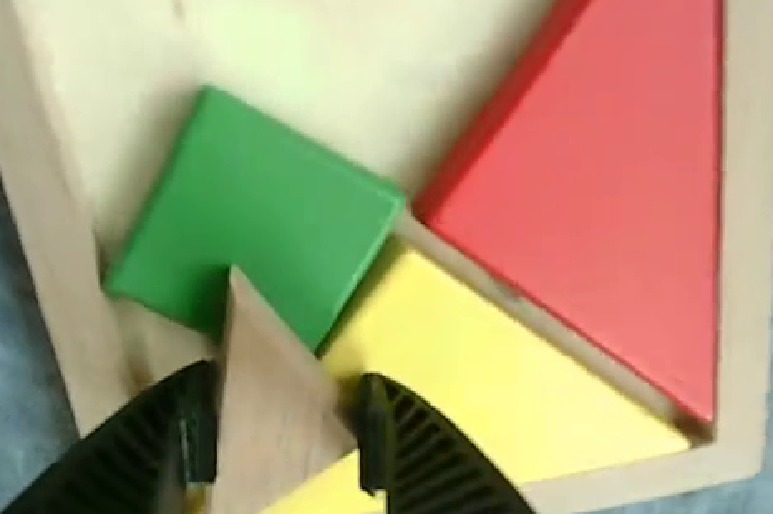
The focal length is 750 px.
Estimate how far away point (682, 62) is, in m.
0.112
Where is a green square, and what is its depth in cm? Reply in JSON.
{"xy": [252, 226], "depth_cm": 11.2}
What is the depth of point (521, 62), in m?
0.115
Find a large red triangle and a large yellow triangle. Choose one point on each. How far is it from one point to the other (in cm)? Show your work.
Large red triangle: at (594, 169), depth ≈ 11.5 cm
Large yellow triangle: at (476, 383), depth ≈ 12.6 cm
Gap across the image ≈ 3.8 cm
Depth gap = 12.6 - 11.5 = 1.1 cm
Straight-line distance = √(gap across the image² + depth gap²) = √(3.8² + 1.1²) = 4.0 cm
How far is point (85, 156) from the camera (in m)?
0.114
